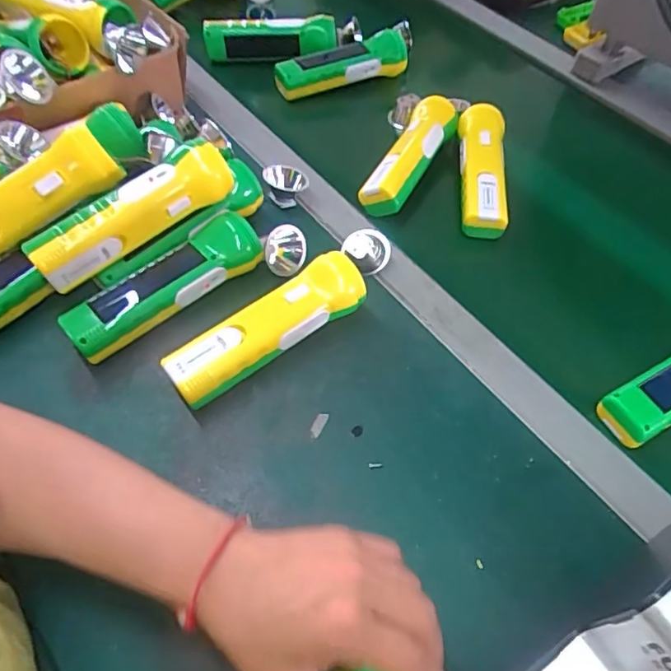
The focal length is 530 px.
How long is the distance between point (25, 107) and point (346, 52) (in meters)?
0.365

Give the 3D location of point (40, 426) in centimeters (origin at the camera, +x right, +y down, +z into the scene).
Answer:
(-16.7, 5.2, 31.4)

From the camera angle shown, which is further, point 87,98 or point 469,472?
point 87,98

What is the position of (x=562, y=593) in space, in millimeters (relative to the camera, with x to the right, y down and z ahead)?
(143, 162, 320)

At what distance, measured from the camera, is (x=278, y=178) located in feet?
1.730

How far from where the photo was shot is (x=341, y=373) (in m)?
0.422

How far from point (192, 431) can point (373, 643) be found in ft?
0.690

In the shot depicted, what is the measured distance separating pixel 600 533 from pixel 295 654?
0.730 ft

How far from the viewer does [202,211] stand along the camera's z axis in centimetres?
46.1

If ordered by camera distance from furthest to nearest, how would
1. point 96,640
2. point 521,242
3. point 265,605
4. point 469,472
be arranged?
point 521,242, point 469,472, point 96,640, point 265,605

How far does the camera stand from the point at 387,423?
15.62 inches

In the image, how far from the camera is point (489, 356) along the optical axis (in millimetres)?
432

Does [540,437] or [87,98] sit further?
[87,98]

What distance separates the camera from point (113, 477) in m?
0.294

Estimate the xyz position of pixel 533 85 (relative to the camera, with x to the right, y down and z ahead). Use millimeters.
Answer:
(339, -426, 894)

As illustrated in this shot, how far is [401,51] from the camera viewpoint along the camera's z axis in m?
0.668

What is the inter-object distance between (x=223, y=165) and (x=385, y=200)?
15.5 cm

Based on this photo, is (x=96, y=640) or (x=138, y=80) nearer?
(x=96, y=640)

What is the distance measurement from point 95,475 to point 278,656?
135 mm

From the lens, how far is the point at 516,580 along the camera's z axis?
0.331 metres

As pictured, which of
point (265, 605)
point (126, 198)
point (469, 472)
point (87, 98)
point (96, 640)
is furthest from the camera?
point (87, 98)

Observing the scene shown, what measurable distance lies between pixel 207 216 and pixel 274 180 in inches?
3.65

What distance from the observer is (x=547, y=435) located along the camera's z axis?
391 mm
